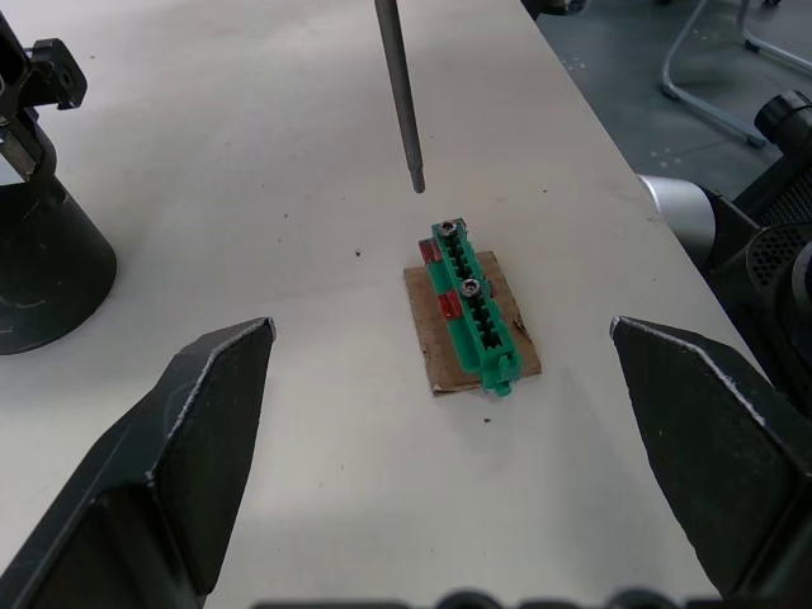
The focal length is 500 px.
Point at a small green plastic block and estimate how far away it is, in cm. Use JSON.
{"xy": [484, 341], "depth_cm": 12.0}
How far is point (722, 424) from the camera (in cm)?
6.8
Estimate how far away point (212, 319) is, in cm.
14.3
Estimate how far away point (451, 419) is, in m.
0.122
